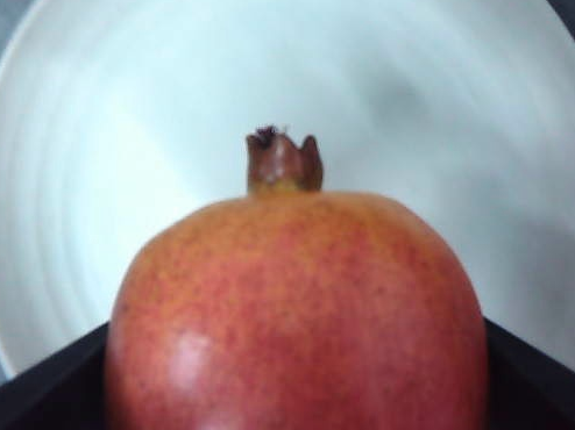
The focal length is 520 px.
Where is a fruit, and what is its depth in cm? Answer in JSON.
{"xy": [297, 341], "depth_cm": 8.0}
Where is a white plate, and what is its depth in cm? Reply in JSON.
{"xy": [403, 44], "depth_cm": 16.7}
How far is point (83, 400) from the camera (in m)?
0.10
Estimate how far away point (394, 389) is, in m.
0.08
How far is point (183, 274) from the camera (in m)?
0.09
